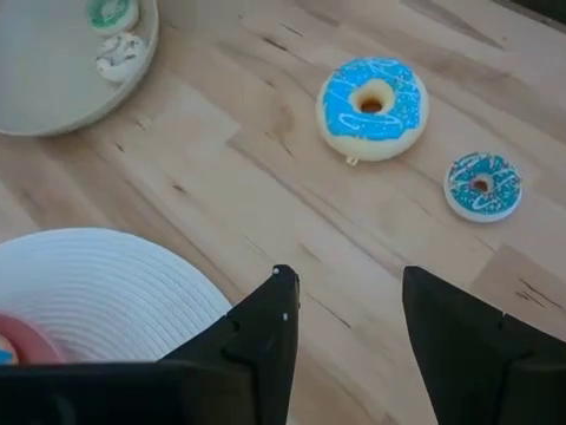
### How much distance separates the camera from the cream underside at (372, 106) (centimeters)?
28.3

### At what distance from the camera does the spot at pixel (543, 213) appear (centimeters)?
24.3

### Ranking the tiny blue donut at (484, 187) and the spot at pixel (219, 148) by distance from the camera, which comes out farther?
spot at pixel (219, 148)

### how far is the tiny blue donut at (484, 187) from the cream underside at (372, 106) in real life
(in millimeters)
99

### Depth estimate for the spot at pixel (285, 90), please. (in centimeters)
32.9

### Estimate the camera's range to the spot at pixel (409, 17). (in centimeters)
32.6

